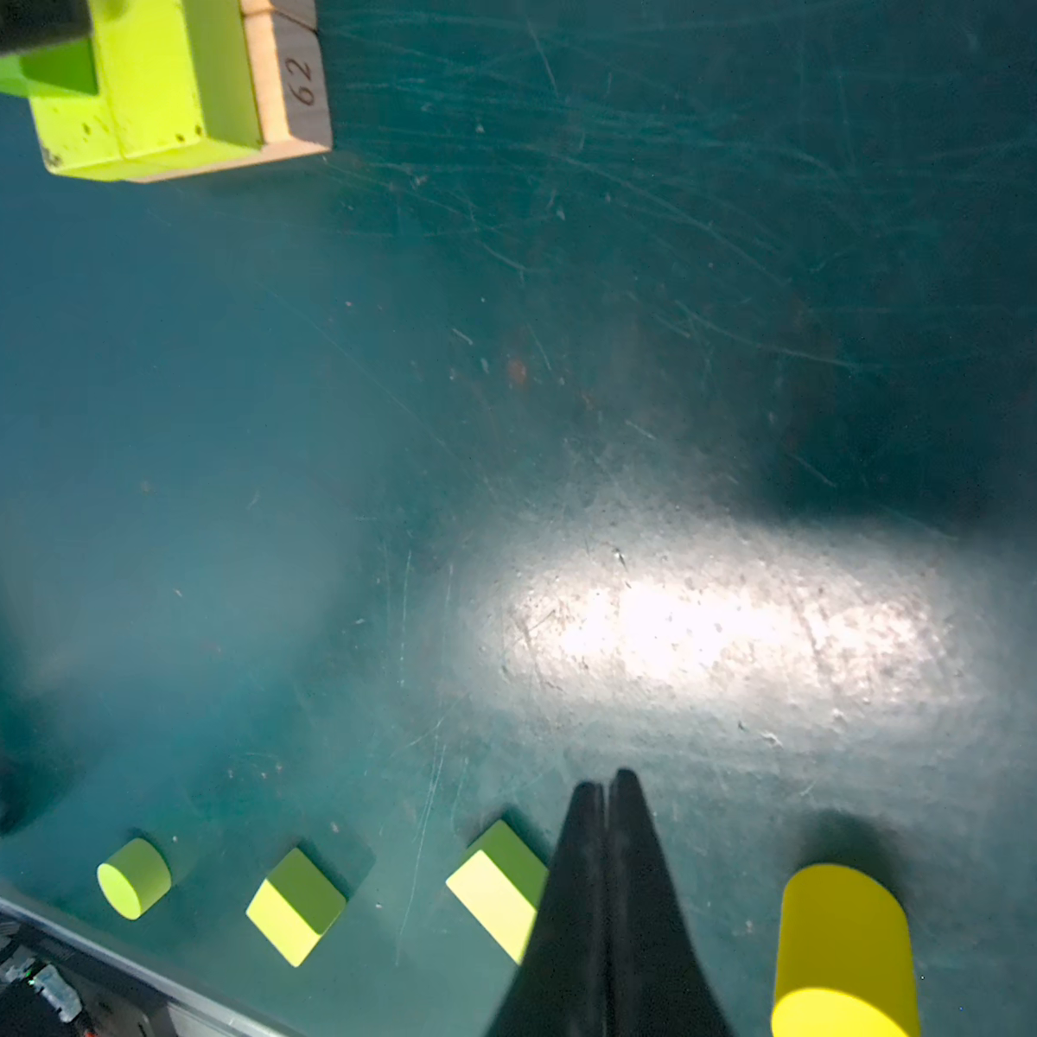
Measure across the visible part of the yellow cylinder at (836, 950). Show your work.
Physical size ≈ 3.0 cm
Endpoints: (779, 950), (911, 950)
Apparent size = 911 − 779 = 132 px
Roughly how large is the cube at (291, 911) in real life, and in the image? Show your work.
Physical size ≈ 3.2 cm
Endpoints: (266, 937), (325, 878)
Apparent size = √((325 − 266)² + (937 − 878)²) = 83 px
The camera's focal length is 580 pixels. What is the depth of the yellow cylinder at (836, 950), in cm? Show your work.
Depth = focal length × physical size ÷ apparent size = 580 × 3.0 ÷ 132 = 13.2 cm
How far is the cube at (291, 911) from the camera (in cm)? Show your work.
Depth = focal length × physical size ÷ apparent size = 580 × 3.2 ÷ 83 = 22.4 cm
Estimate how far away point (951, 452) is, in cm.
11.5
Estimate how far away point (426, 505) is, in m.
0.17
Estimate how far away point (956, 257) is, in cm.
10.7
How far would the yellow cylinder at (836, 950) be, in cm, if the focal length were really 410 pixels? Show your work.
Depth = focal length × physical size ÷ apparent size = 410 × 3.0 ÷ 132 = 9.3 cm
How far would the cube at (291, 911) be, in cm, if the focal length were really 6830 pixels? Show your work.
Depth = focal length × physical size ÷ apparent size = 6830 × 3.2 ÷ 83 = 263.3 cm
